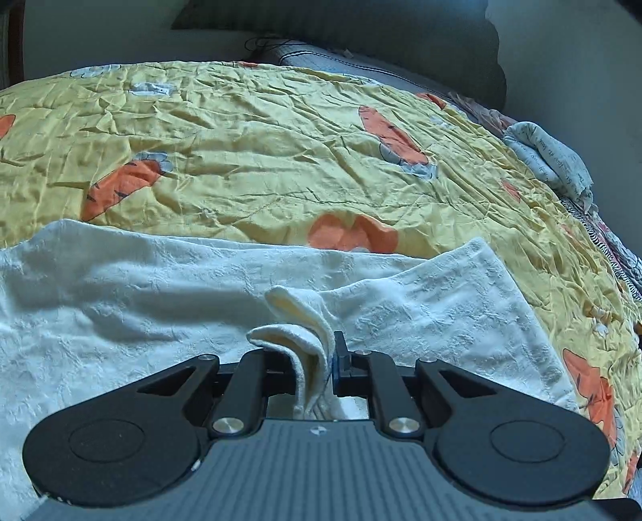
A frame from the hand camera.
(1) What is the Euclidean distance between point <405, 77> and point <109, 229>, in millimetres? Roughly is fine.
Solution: approximately 1484 mm
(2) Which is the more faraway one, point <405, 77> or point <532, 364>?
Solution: point <405, 77>
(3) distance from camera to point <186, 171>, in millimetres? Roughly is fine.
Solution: approximately 225 mm
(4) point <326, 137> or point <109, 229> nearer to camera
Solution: point <109, 229>
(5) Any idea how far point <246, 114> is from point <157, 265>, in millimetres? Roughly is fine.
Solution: approximately 244 mm
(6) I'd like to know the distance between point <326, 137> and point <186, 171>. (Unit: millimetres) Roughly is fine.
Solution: approximately 182 mm
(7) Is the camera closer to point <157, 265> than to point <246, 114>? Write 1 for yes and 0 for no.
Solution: 1
